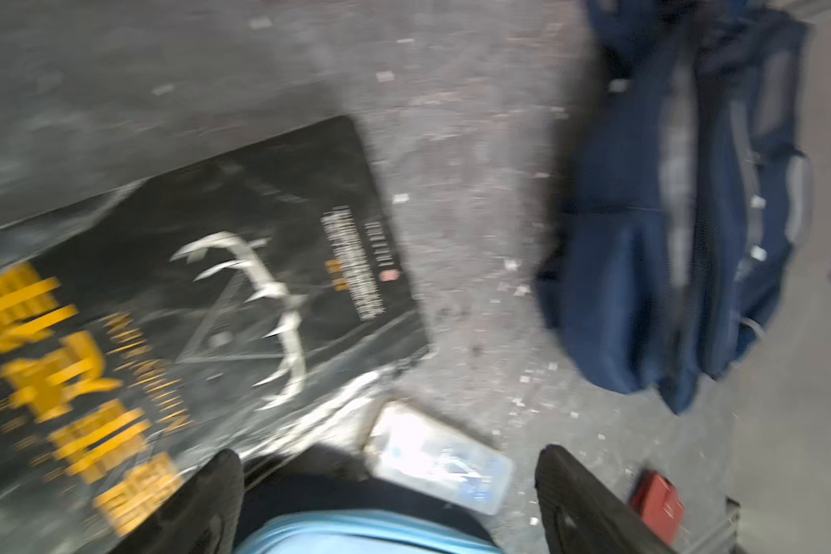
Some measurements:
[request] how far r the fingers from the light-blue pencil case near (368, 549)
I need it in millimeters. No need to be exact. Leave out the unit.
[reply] 132
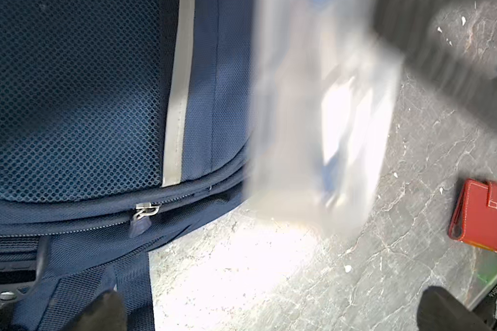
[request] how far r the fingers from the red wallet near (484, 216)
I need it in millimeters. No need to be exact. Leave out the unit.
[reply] 434
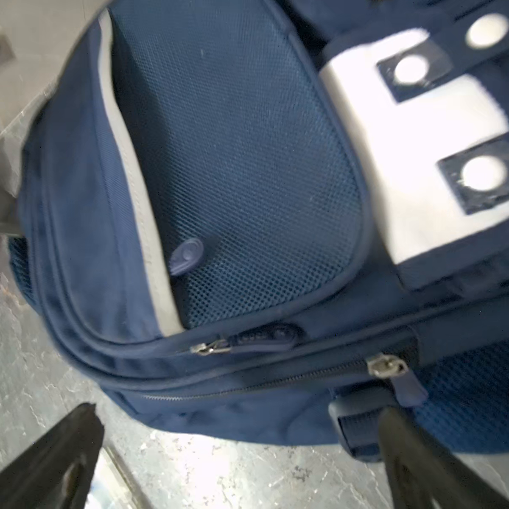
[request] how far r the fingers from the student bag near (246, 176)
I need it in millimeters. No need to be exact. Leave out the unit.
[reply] 97
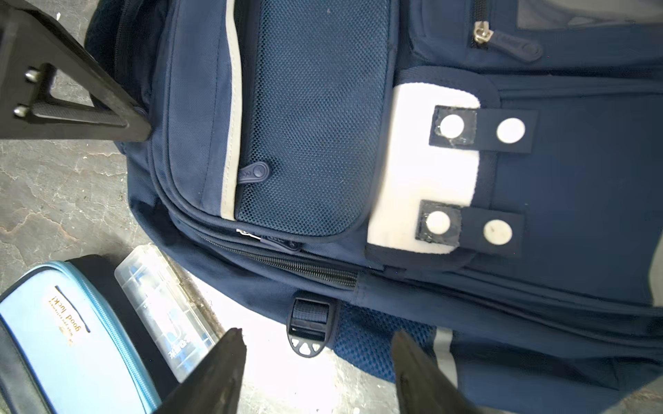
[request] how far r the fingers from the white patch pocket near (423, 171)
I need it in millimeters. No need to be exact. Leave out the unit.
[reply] 107
